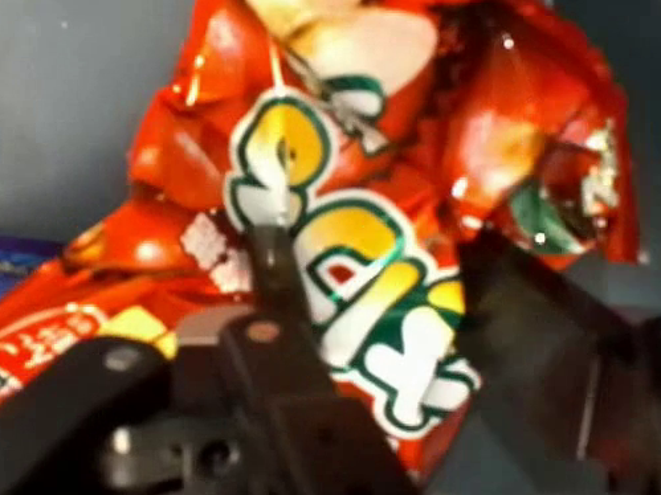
point 311,454 depth (cm) ... 9.6
sensor-to-point 5,471 distance (cm) ... 9.6
farther of point 69,65 and point 567,365 ... point 69,65
point 195,282 depth value (cm) ... 14.5
camera-to-point 110,52 distance (cm) ... 18.0
point 21,203 z distance from camera (cm) ... 18.3
